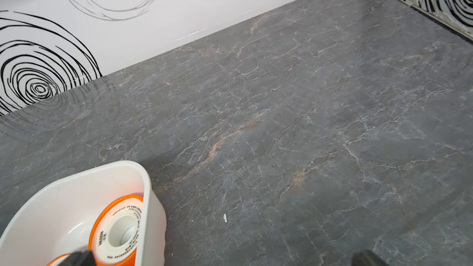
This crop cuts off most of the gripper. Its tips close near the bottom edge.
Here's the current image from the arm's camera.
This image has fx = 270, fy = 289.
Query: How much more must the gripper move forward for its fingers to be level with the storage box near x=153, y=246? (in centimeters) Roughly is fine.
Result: 10 cm
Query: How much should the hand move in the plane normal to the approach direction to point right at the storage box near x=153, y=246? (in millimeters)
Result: 61 mm to the left, 116 mm down
